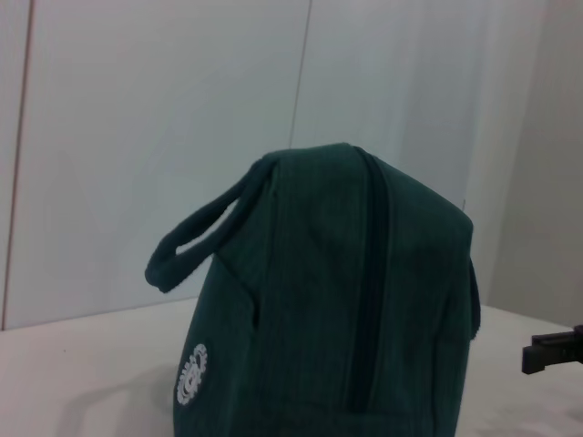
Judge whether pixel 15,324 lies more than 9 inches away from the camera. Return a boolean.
True
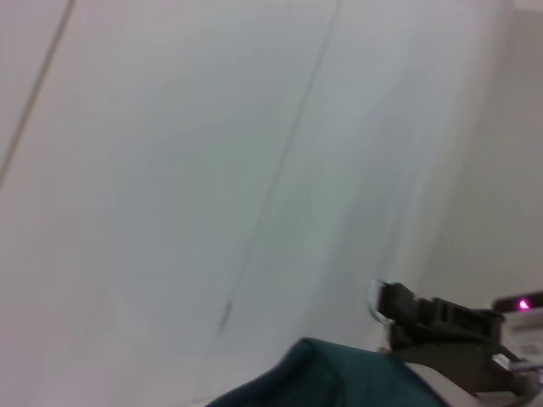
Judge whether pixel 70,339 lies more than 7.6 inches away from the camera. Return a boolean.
True
